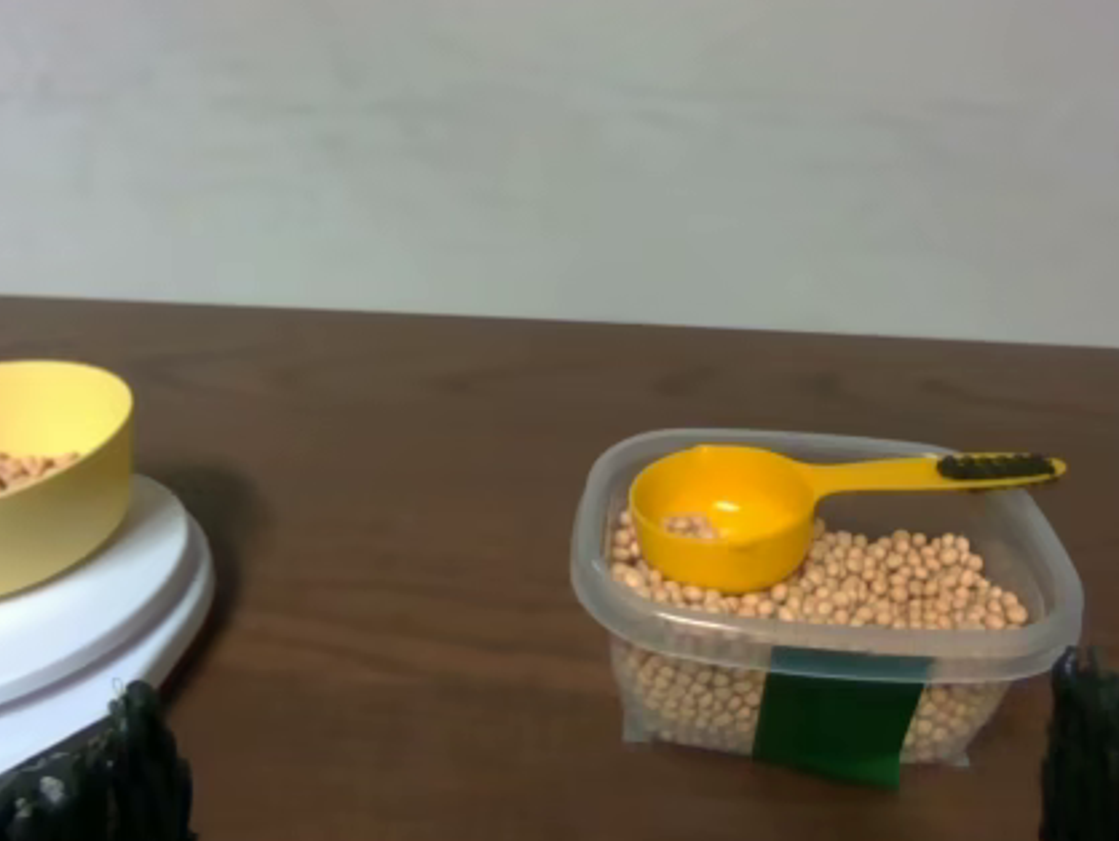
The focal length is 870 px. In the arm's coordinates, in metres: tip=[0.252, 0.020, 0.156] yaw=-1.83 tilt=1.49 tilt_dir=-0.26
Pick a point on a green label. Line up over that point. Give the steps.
Green label: pixel (841, 724)
Where the gripper would land: below the image
Error right in the image ≈ 0.080 m
Error up in the image ≈ 0.132 m
Image right, in the arm's axes = (cos(yaw), sin(yaw)) = (cos(-1.83), sin(-1.83)) = (-0.256, -0.967)
Image up, in the arm's axes = (-sin(yaw), cos(yaw)) = (0.967, -0.256)
Move = error right × image right + error up × image up = 0.080 × (-0.256, -0.967) + 0.132 × (0.967, -0.256) = (0.107, -0.111) m
Target = tip + move = (0.252, 0.020) + (0.107, -0.111) = (0.359, -0.091) m
Distance to move = √(0.107² + (-0.111)²) = 0.154 m
Lined up before the move (within 0.02 m)? 0.154 ≥ 0.02, so no
